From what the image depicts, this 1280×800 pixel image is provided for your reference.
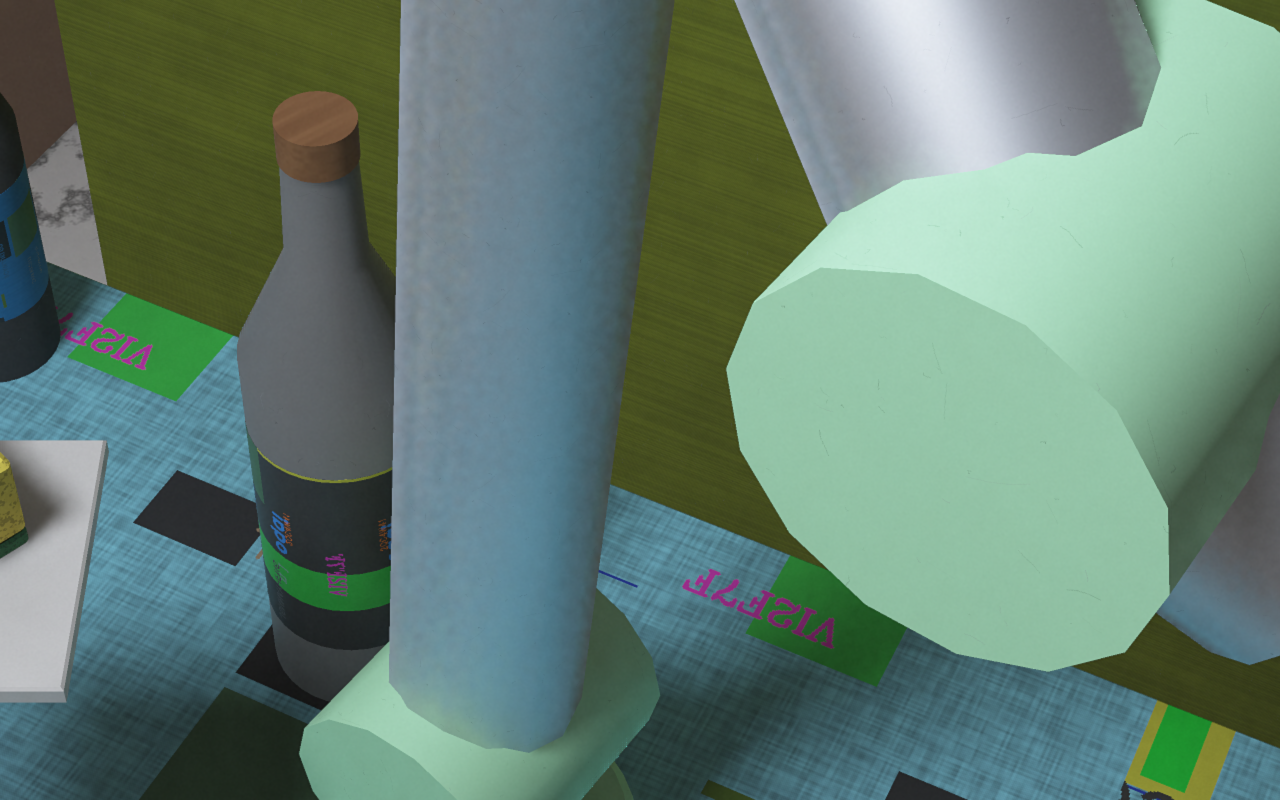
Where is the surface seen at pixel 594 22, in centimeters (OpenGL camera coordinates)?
(-1.1, 9.4, -57.4)

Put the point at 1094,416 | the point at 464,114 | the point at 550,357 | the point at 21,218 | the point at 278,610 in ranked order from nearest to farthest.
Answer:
the point at 1094,416 < the point at 464,114 < the point at 550,357 < the point at 278,610 < the point at 21,218

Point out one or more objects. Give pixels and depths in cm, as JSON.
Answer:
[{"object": "bottle", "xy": [323, 405], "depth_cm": 86.9}]

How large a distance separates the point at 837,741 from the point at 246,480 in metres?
0.307

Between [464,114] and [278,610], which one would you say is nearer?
[464,114]

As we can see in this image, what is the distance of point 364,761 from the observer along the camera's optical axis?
32.97 inches

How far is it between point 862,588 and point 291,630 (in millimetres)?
557

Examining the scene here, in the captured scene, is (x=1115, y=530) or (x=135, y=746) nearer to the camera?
(x=1115, y=530)

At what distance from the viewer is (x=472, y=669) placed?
2.586 ft

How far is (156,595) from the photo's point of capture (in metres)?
1.045

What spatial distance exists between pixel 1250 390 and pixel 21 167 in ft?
2.510

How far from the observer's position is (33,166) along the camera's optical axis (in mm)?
2386

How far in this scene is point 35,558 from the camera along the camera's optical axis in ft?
2.481

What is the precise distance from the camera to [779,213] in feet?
4.335

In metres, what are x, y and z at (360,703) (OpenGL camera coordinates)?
(-0.101, -0.110, -0.835)

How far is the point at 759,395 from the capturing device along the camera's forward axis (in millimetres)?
446

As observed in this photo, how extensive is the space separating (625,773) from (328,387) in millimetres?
233

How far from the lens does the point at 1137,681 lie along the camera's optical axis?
1.453 meters
